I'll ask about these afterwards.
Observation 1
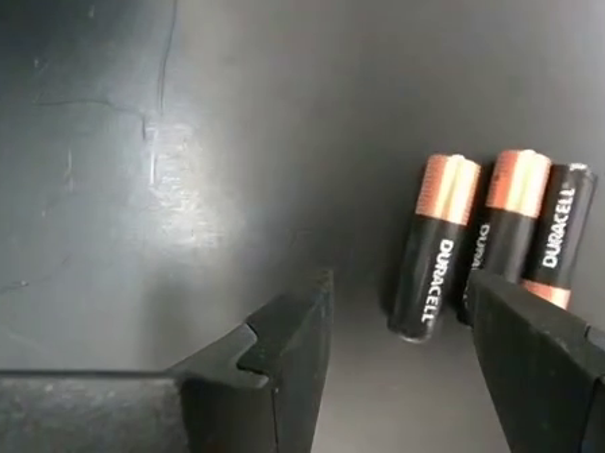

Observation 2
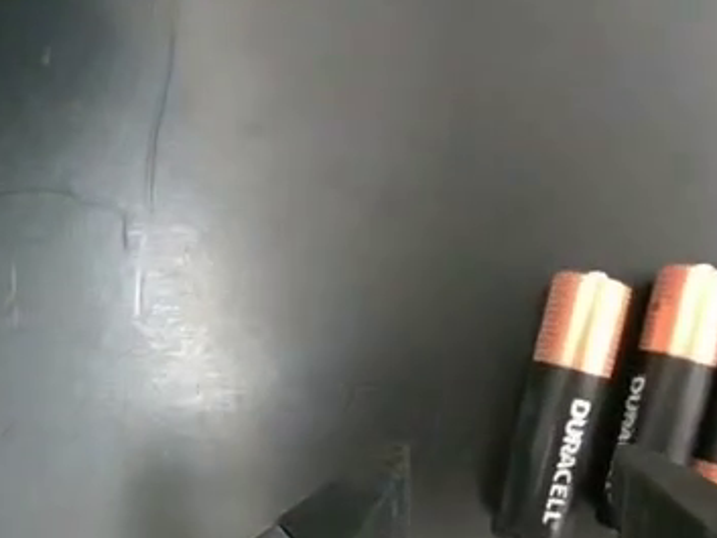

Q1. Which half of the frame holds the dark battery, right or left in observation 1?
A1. right

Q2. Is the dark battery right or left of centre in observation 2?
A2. right

